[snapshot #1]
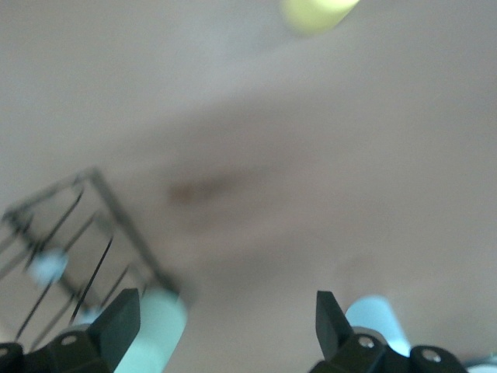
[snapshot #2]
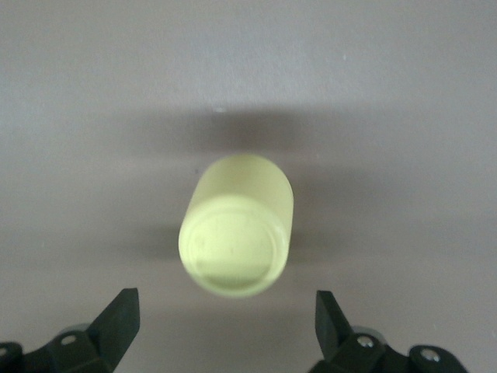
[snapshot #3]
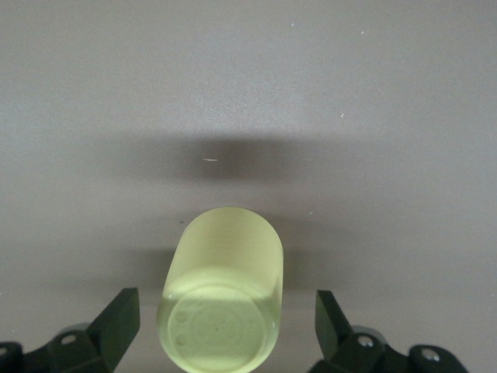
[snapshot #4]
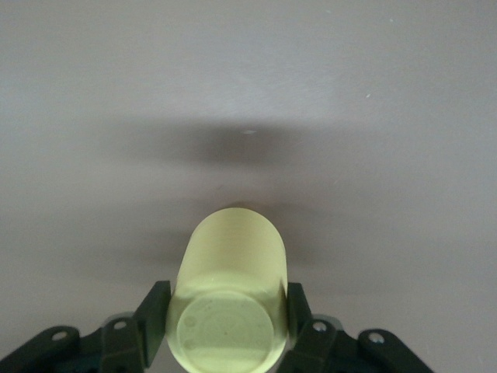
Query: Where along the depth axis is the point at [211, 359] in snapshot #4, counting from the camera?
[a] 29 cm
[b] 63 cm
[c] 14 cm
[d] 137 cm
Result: [c]
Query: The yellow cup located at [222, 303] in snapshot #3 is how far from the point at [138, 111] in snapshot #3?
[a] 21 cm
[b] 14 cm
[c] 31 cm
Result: [b]
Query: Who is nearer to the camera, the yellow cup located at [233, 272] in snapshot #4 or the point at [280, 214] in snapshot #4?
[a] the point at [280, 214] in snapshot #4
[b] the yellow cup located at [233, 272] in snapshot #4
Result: [b]
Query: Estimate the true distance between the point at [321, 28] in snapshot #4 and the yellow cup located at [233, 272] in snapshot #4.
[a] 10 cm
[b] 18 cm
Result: [b]
